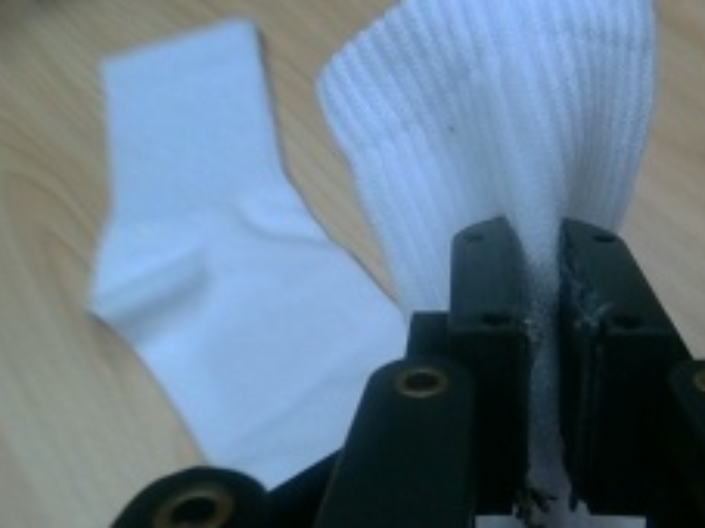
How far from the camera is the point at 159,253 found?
27.8 centimetres

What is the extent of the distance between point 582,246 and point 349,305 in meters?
0.16

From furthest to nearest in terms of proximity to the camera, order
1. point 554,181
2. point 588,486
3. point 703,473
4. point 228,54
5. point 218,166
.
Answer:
point 228,54, point 218,166, point 554,181, point 588,486, point 703,473

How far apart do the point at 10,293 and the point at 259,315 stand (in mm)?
102

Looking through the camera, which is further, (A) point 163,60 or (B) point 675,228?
(A) point 163,60

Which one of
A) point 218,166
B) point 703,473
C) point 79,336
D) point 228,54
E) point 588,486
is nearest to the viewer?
point 703,473

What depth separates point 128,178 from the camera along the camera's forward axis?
30.0 centimetres

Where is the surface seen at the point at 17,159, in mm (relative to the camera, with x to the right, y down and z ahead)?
(-143, -46, 318)

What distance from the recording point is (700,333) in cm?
22.1

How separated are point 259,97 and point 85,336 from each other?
0.12 metres

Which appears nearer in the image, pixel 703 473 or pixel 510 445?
pixel 703 473

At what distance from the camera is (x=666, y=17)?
290 mm

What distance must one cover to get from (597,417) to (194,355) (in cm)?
19.8

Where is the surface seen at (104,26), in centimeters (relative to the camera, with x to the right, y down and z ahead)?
(-11.9, -11.7, 35.1)

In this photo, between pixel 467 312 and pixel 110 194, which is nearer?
pixel 467 312

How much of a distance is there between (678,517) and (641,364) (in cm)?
1.6

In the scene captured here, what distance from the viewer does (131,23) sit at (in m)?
0.35

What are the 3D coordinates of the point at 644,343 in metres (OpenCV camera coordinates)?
(0.033, 0.009, 0.072)

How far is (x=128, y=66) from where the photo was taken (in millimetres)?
331

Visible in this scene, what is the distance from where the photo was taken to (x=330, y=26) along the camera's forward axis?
1.062 ft

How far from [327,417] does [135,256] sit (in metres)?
0.10

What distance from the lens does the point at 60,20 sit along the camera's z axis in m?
0.36

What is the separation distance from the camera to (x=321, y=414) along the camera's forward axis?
0.23 metres
